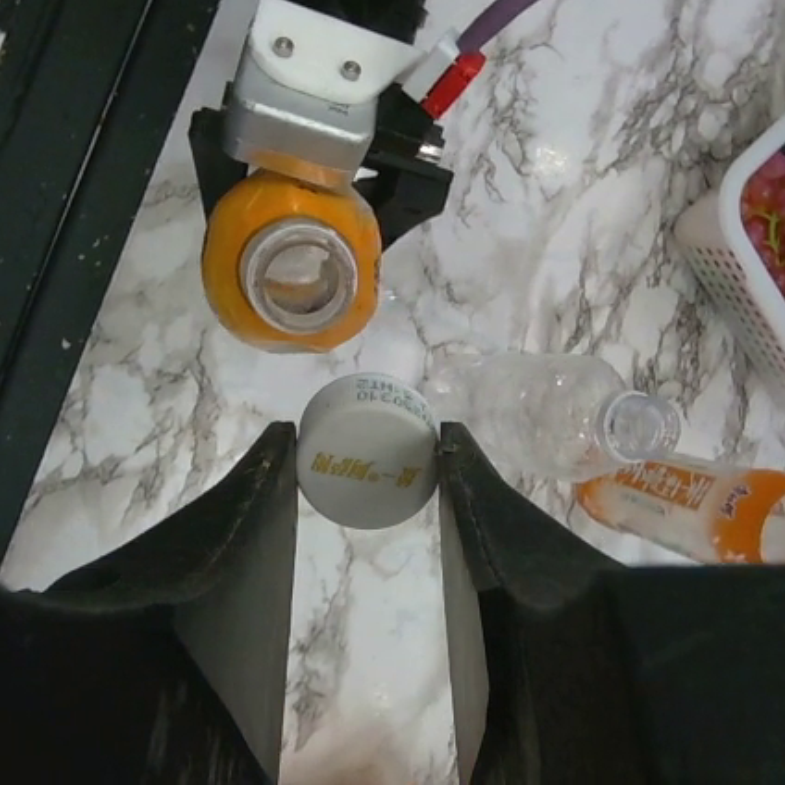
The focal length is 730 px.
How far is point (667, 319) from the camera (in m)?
0.55
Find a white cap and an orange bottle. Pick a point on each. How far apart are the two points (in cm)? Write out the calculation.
White cap: at (369, 432), depth ≈ 13.9 cm
Orange bottle: at (291, 249), depth ≈ 20.1 cm
Difference across the image ≈ 4.9 cm
Depth difference = 20.1 - 13.9 = 6.2 cm
Straight-line distance = √(difference across the image² + depth difference²) = √(4.9² + 6.2²) = 7.9 cm
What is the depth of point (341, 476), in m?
0.14
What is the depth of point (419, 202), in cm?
27.2
